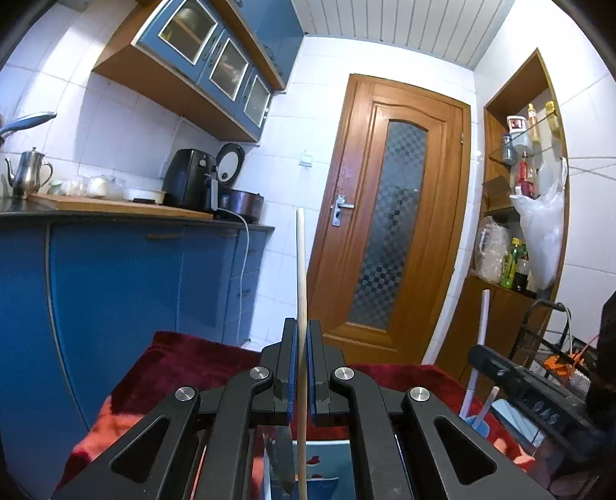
Prompt: From where this photo was taken, how far away is point (406, 367), in centimetres? A rough figure will do.
Response: Roughly 44 centimetres

Prompt: What distance is point (258, 181) from the camera at, in centimetres? A rough figure will do.
Response: Roughly 149 centimetres

Prompt: If I'm looking through this camera, how far away is point (230, 293), in centimetres? A rough figure will do.
Response: Roughly 114 centimetres

Prompt: What's the range from the camera to point (210, 210), in centimetres? A rough figure will do.
Response: Roughly 100 centimetres

Prompt: What's the depth of point (486, 350) in this frame, in centimetres? A rough figure will do.
Response: Roughly 14 centimetres

Prompt: Less than 63 centimetres between the lens and point (458, 300)?
Response: No

Prompt: What depth does the camera see point (362, 232) at, in centimetres? A rough figure will do.
Response: Roughly 137 centimetres

